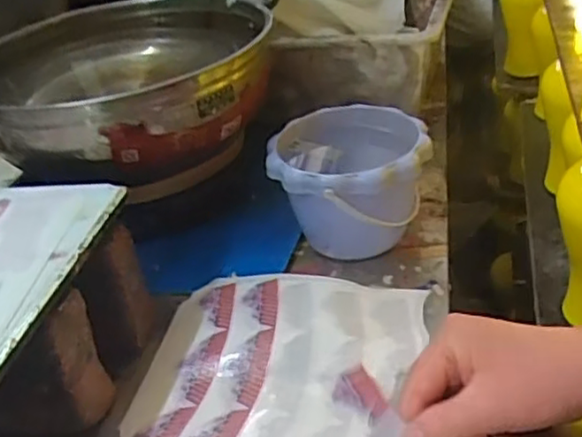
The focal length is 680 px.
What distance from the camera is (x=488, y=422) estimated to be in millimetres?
362

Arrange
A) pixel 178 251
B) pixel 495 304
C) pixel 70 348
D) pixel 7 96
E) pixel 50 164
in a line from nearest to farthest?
pixel 70 348 → pixel 50 164 → pixel 178 251 → pixel 7 96 → pixel 495 304

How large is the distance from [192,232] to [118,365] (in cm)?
21.0

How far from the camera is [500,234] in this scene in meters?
1.18

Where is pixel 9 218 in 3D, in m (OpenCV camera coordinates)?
(-0.238, 0.000, 0.579)

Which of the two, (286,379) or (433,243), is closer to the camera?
(286,379)

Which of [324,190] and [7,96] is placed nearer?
[324,190]

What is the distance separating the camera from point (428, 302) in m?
0.61

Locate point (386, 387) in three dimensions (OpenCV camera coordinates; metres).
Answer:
(0.076, 0.133, 0.529)

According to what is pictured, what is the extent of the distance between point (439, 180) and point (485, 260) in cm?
42.9

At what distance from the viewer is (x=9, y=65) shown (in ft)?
2.93

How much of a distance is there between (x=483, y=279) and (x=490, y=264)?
28mm

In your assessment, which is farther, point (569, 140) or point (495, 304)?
point (495, 304)

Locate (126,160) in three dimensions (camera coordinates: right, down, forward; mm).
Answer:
(-154, -54, 637)

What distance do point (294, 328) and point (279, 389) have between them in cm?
6.3

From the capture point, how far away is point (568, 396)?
0.36 m

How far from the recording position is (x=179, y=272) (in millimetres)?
729

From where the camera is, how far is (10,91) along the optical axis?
923 mm

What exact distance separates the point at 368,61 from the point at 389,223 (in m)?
0.31

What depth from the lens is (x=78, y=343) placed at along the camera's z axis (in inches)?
20.12

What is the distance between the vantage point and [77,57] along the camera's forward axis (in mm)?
1007

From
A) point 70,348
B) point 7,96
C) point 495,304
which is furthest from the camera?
point 495,304

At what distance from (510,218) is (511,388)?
967 mm
